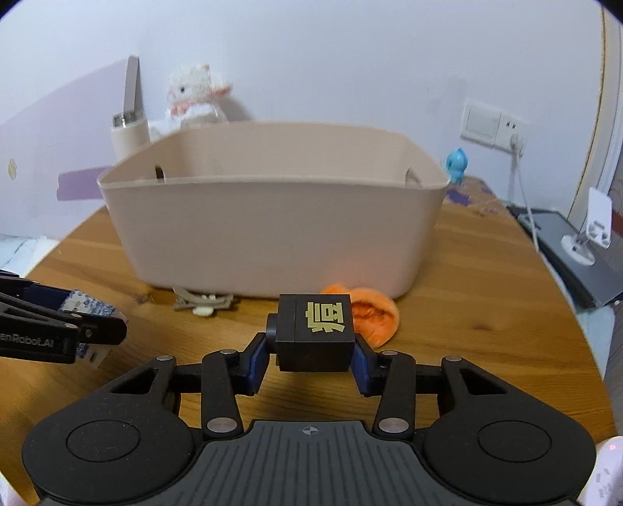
- the depth at pixel (280, 47) in cm? No need to be exact. Don't use digits.
- Forty-eight centimetres.
- Give the 3D distance separating the orange soft toy @ (374, 315) and the tissue pack @ (84, 306). Give it in cm. No need to be exact. Don't use digits.
- Twenty-two centimetres.
- What depth would a depth sensor at the camera report for the orange soft toy @ (374, 315) in cm? No need to be exact. Don't use digits.
- Twenty-two centimetres.
- What distance is the blue figurine @ (456, 164) from the camera at in cm? No need to be exact. Don't use digits.
- Fifty centimetres.
- Let me know the depth of the tissue pack @ (84, 306). Give it in cm. No need to be exact. Don't use digits.
- Sixteen centimetres.
- Calculate the distance from the blue figurine @ (456, 164) to the black cube @ (316, 331). Give it in cm. No need to be exact. Don't use digits.
- Fifty-three centimetres.
- between pixel (176, 94) and the black cube @ (316, 331) which is further from camera
- Pixel (176, 94).
